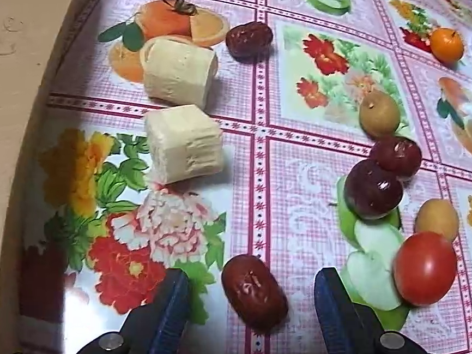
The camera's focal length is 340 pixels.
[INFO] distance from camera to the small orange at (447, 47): 25.6 cm
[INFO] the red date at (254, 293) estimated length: 3.1 cm
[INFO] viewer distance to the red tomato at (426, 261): 13.3 cm
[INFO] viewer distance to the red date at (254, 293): 11.9 cm
